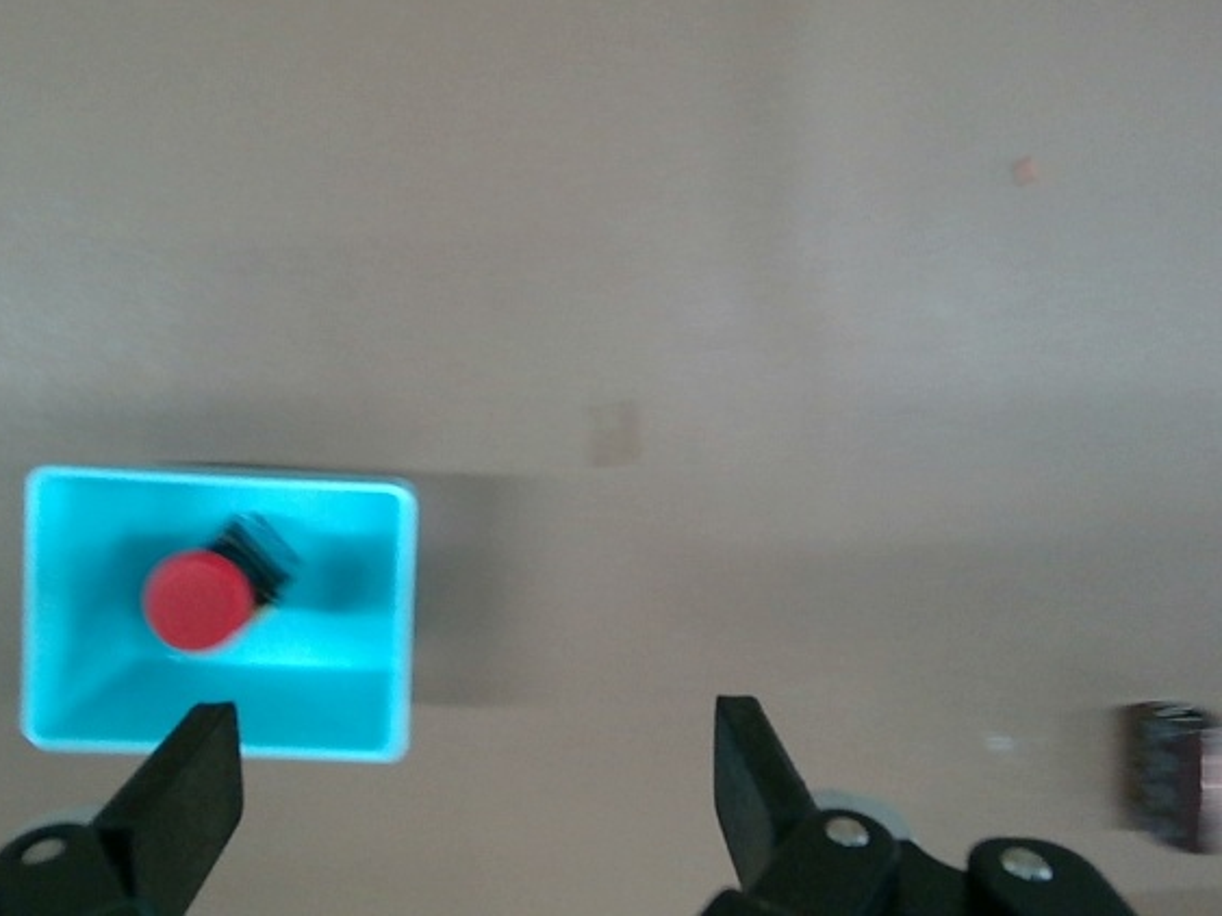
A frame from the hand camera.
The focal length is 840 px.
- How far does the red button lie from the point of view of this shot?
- about 0.31 metres
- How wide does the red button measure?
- about 0.04 metres
